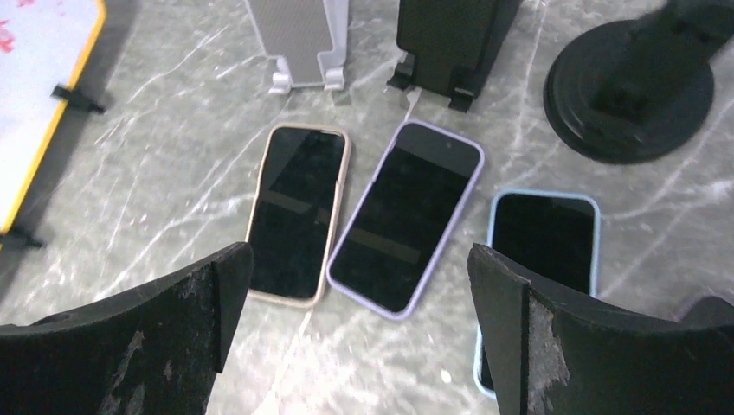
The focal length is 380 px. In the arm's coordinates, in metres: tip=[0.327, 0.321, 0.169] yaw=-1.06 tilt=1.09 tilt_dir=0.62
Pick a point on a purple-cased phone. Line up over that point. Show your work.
Purple-cased phone: pixel (395, 316)
Spot straight below the gripper: (406, 268)
Gap right in the picture ≈ -0.008 m
Gap up in the picture ≈ -0.035 m
Picture right, in the arm's axes = (cos(yaw), sin(yaw)) = (cos(-1.06), sin(-1.06)) = (0.489, -0.872)
Picture up, in the arm's axes = (-sin(yaw), cos(yaw)) = (0.872, 0.489)
Move = gap right * picture right + gap up * picture up = -0.008 * (0.489, -0.872) + (-0.035) * (0.872, 0.489) = (-0.034, -0.010) m
Goal = tip + move = (0.327, 0.321) + (-0.034, -0.010) = (0.293, 0.311) m
Distance to move = sqrt((-0.034)^2 + (-0.010)^2) = 0.035 m
Lined up before the move (within 0.02 m)? 0.035 >= 0.02, so no
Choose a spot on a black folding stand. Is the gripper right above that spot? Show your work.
Black folding stand: pixel (452, 30)
Spot straight below the gripper: (406, 268)
Gap right in the picture ≈ 0.042 m
Gap up in the picture ≈ 0.160 m
Picture right, in the arm's axes = (cos(yaw), sin(yaw)) = (cos(-1.06), sin(-1.06)) = (0.489, -0.872)
Picture up, in the arm's axes = (-sin(yaw), cos(yaw)) = (0.872, 0.489)
Move = gap right * picture right + gap up * picture up = 0.042 * (0.489, -0.872) + 0.160 * (0.872, 0.489) = (0.160, 0.042) m
Goal = tip + move = (0.327, 0.321) + (0.160, 0.042) = (0.487, 0.363) m
Distance to move = sqrt(0.160^2 + 0.042^2) = 0.165 m
Lined up (within 0.02 m)? 0.165 >= 0.02, so no
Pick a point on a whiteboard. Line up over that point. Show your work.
Whiteboard: pixel (49, 28)
Spot straight below the gripper: (406, 268)
Gap right in the picture ≈ -0.332 m
Gap up in the picture ≈ 0.227 m
Picture right, in the arm's axes = (cos(yaw), sin(yaw)) = (cos(-1.06), sin(-1.06)) = (0.489, -0.872)
Picture up, in the arm's axes = (-sin(yaw), cos(yaw)) = (0.872, 0.489)
Move = gap right * picture right + gap up * picture up = -0.332 * (0.489, -0.872) + 0.227 * (0.872, 0.489) = (0.036, 0.401) m
Goal = tip + move = (0.327, 0.321) + (0.036, 0.401) = (0.363, 0.722) m
Distance to move = sqrt(0.036^2 + 0.401^2) = 0.403 m
Lined up before the move (within 0.02 m)? 0.403 >= 0.02, so no
